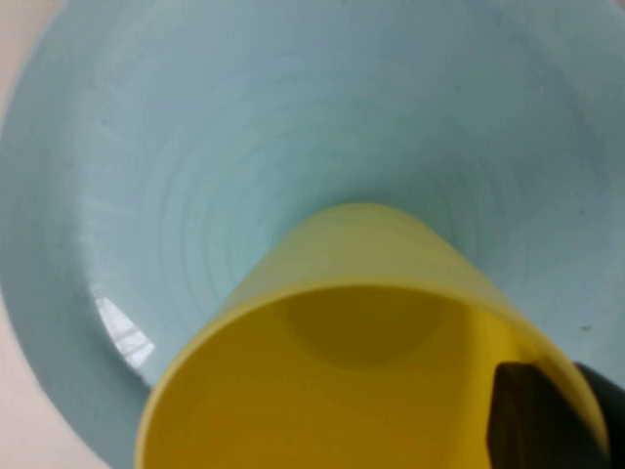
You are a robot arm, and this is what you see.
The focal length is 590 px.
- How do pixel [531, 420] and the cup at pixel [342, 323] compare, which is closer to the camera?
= pixel [531, 420]
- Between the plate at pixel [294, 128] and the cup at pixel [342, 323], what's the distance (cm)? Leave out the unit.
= 6.3
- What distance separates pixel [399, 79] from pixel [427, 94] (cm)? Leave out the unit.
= 0.8
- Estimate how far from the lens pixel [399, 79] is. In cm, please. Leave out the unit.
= 15.7
